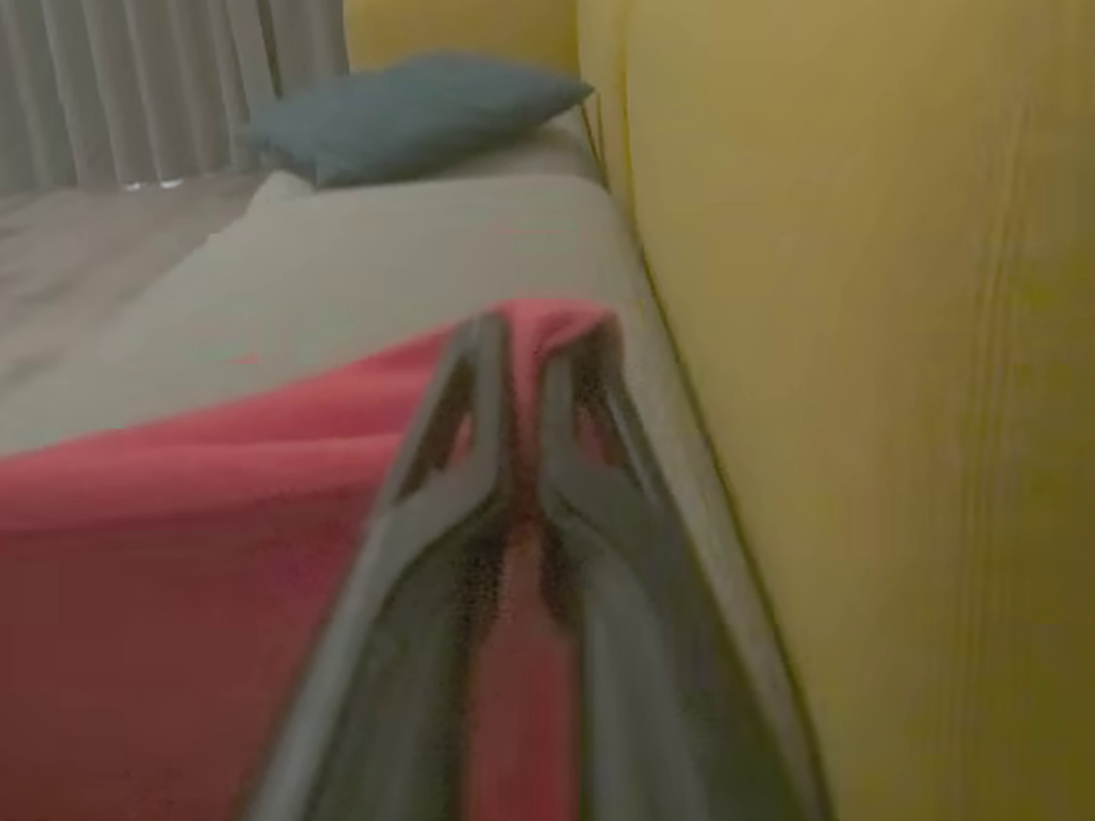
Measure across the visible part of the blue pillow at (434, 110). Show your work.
Physical size ≈ 47.9 cm
Opposite edges: (270, 158), (558, 74)
Size in the image = sqrt((558 - 270)^2 + (158 - 74)^2) = 300 px
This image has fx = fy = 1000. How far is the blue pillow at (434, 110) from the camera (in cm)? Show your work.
Distance = focal length * physical size / size in the image = 1000 * 47.9 / 300 = 159.7 cm
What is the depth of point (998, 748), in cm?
35.0
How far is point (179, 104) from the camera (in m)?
3.615
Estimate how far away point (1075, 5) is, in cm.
29.6
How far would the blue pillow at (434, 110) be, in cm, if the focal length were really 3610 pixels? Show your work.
Distance = focal length * physical size / size in the image = 3610 * 47.9 / 300 = 576.4 cm
